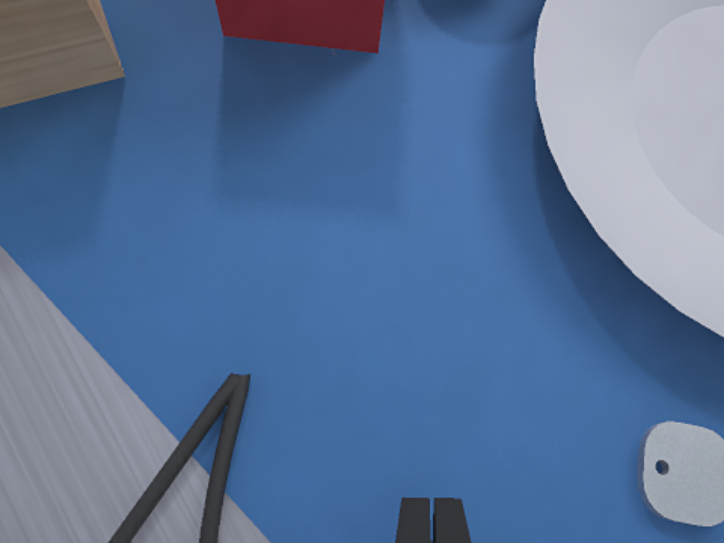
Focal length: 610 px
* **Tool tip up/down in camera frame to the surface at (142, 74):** up
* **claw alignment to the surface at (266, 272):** left 5cm; up 5cm
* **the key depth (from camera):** 17cm
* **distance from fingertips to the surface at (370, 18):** 15cm
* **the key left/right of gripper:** right
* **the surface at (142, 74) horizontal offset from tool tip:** left 9cm
